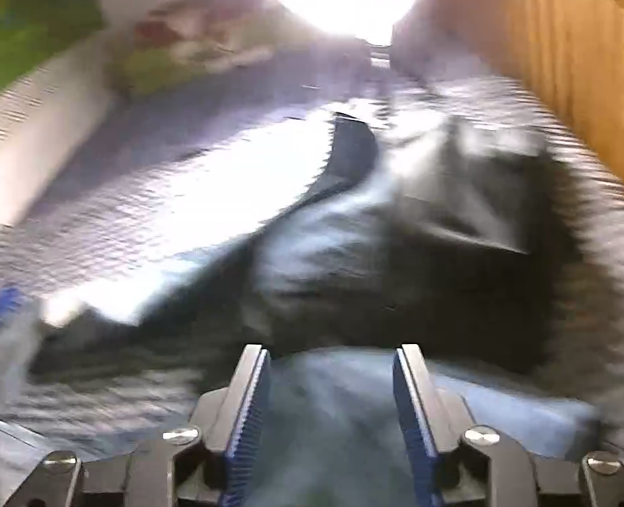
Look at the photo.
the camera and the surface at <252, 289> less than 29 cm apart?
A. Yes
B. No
B. No
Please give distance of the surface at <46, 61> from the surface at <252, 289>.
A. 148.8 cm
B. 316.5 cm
A. 148.8 cm
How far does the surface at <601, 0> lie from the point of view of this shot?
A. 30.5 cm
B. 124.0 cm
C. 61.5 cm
A. 30.5 cm
